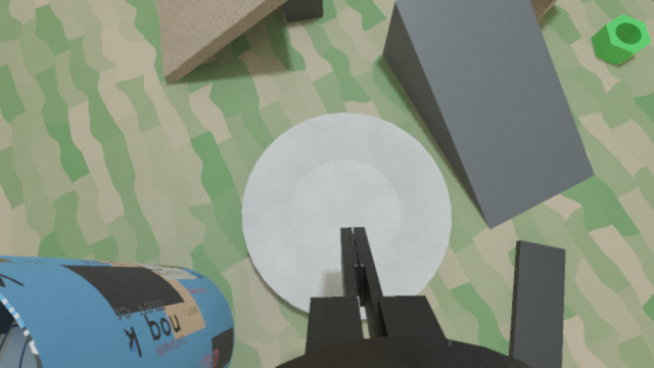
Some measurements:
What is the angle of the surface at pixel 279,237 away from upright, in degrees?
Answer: approximately 63°
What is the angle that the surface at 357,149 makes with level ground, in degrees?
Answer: approximately 28°
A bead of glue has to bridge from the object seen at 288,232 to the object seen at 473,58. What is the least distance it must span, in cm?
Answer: approximately 2 cm
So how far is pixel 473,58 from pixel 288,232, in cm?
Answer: approximately 19 cm
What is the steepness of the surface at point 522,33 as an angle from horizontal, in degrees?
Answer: approximately 19°
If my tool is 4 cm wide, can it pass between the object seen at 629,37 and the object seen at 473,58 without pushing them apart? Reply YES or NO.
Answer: YES
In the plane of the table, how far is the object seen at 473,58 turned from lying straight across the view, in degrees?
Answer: approximately 64°
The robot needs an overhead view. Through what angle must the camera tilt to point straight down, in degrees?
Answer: approximately 14°
